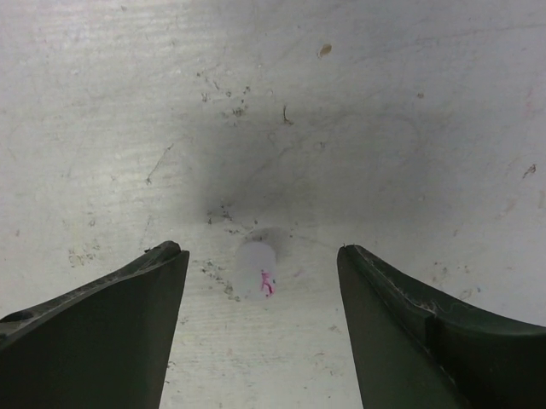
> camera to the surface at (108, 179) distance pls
16.2 centimetres.
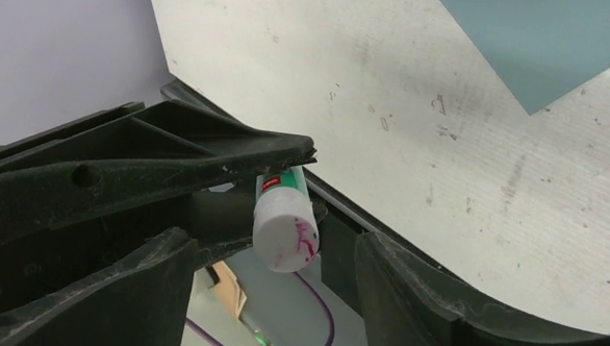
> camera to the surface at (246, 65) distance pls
50.1 centimetres.
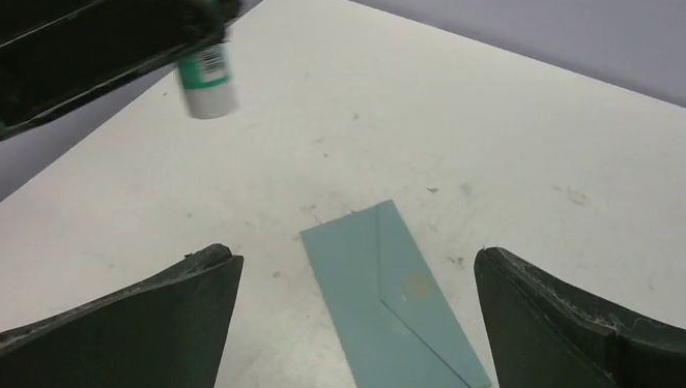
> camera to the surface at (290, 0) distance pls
79.5 centimetres.
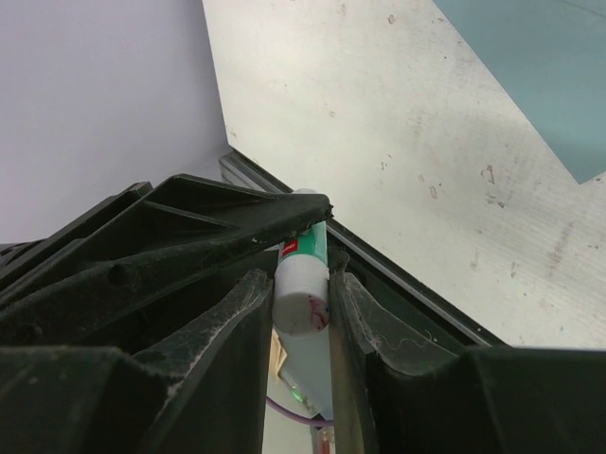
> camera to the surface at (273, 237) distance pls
15.7 centimetres.
